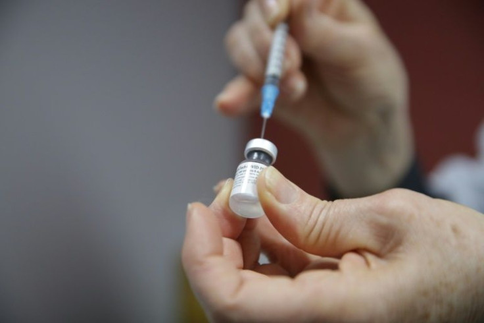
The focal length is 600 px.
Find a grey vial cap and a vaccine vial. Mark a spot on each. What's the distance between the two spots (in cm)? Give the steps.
Grey vial cap: pixel (262, 147), depth ≈ 23.7 cm
Vaccine vial: pixel (249, 178), depth ≈ 22.6 cm
Difference across the image ≈ 1.3 cm
Depth difference = 23.7 − 22.6 = 1.1 cm
Distance = √(difference across the image² + depth difference²) = √(1.3² + 1.1²) = 1.7 cm
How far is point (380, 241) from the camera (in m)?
0.221
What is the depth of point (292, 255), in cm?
24.4
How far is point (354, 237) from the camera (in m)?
0.221
